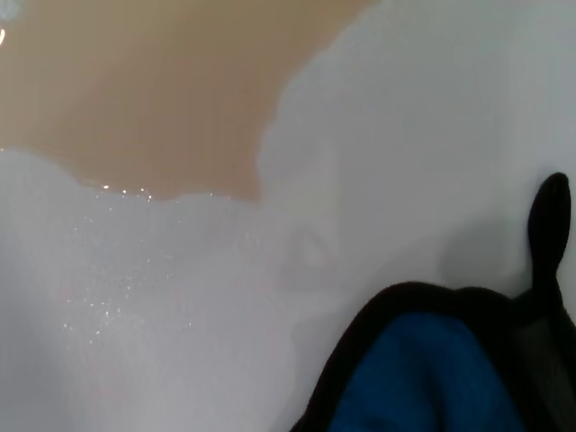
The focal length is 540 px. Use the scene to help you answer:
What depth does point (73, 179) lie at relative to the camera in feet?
0.67

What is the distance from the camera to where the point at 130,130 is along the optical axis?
0.674 ft

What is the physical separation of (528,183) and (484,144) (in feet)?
0.07

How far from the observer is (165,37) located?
207mm

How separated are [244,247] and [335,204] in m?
0.04

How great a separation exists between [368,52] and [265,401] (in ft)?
0.44

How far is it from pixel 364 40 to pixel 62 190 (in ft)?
0.41

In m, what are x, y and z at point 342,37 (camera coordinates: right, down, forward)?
(0.018, -0.068, 0.206)

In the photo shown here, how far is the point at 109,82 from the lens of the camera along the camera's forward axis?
0.21m

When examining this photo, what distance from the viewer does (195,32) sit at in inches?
8.13

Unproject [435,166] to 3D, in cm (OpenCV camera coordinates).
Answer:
(5.3, -1.9, 20.4)

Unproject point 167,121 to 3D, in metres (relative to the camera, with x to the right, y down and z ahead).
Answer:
(-0.047, -0.036, 0.205)

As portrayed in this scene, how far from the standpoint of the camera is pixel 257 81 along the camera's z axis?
0.675 ft

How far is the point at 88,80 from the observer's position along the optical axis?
0.677 ft

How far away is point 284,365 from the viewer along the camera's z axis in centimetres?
20.0

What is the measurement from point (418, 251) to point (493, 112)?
5.9cm

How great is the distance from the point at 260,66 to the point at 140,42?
46 mm

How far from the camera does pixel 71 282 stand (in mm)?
202
